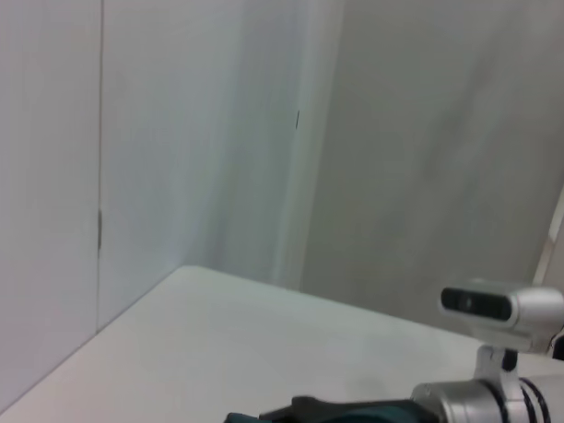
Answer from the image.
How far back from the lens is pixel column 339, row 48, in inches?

about 56.0 in

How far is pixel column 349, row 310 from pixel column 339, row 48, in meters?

about 0.842 m

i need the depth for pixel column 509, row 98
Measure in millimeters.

about 1427 mm

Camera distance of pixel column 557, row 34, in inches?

about 54.0 in

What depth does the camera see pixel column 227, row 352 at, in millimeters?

about 654 mm

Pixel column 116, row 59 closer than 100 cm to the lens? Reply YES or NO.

YES

